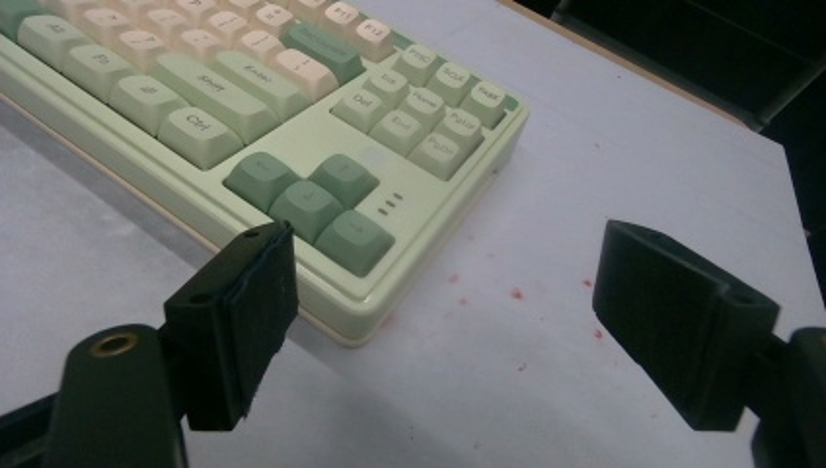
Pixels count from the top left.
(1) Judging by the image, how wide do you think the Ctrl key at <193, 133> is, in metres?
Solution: About 0.022 metres
